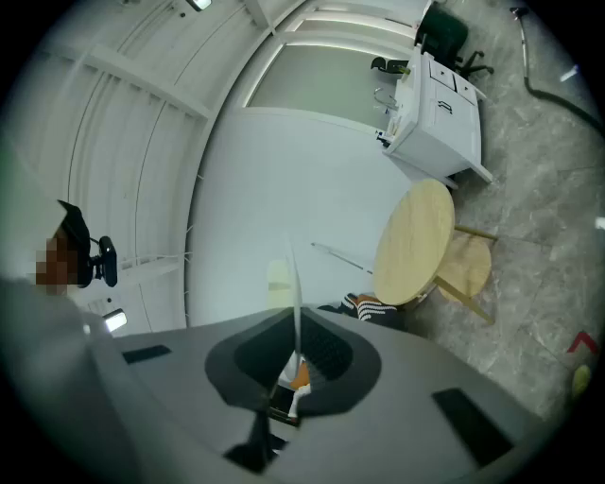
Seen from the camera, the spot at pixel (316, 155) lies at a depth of 45 in.
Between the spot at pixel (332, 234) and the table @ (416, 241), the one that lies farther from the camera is the spot at pixel (332, 234).
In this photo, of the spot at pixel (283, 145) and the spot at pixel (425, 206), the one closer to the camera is the spot at pixel (425, 206).
